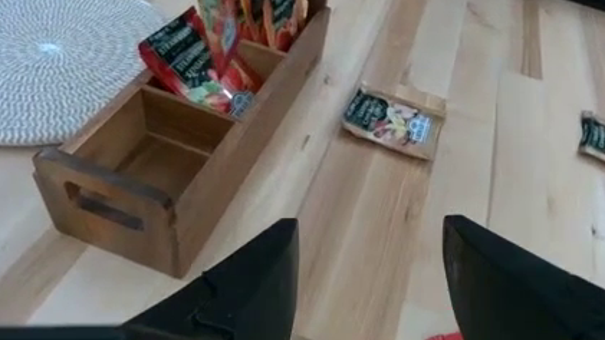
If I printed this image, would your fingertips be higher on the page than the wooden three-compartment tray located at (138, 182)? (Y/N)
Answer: N
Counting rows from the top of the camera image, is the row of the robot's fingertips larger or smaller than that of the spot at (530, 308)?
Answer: smaller
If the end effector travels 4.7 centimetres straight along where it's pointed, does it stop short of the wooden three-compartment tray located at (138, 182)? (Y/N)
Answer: Y
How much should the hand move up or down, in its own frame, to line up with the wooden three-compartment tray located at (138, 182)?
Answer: down 3.0 centimetres
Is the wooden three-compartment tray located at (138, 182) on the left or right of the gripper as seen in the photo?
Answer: left
